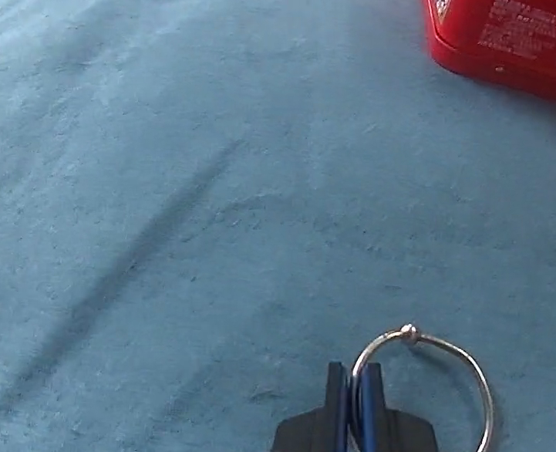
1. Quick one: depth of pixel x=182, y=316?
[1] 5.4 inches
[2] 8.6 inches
1
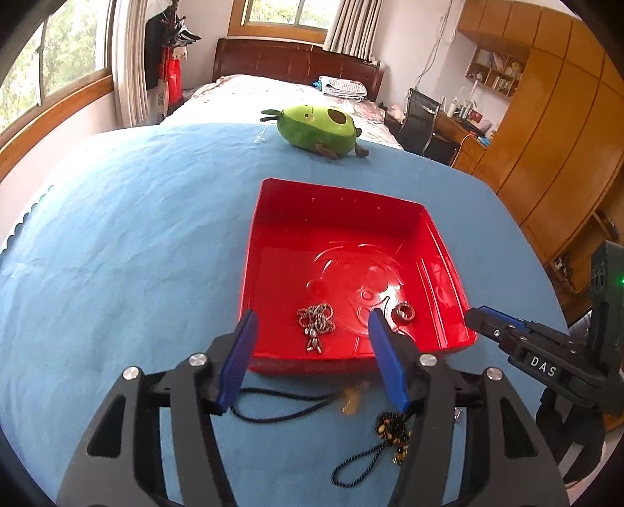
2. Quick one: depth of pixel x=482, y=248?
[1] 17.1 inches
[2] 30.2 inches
1
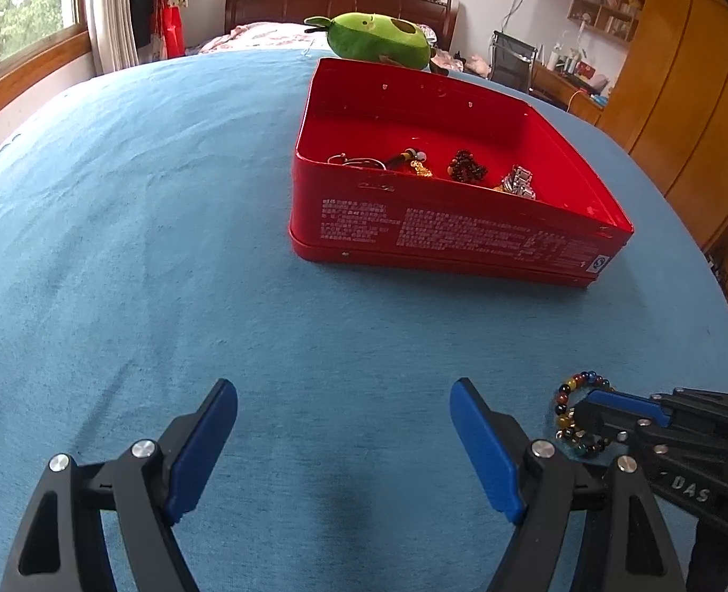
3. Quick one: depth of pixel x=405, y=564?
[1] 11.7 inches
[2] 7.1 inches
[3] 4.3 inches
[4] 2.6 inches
3
